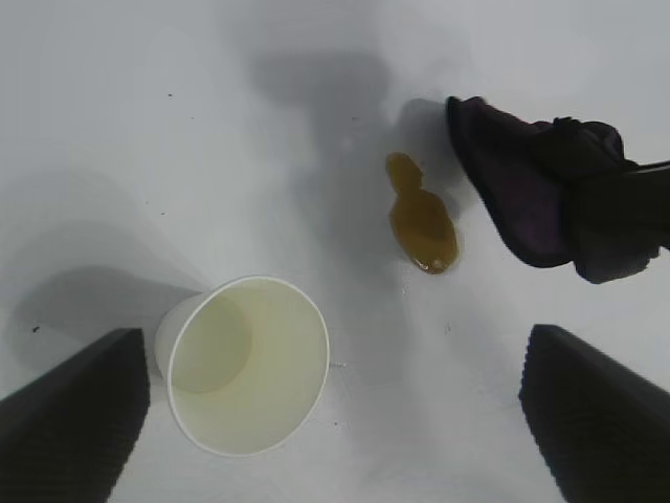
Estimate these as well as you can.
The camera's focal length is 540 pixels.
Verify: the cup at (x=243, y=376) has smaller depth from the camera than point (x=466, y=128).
yep
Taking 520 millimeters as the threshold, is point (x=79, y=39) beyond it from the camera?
nope
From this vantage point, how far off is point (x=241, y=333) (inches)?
12.0 inches or so.
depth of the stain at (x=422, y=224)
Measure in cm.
About 37.0 centimeters from the camera.
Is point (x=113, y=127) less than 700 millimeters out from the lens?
yep
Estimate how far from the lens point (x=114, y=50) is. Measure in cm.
The depth is 28.1 centimeters.
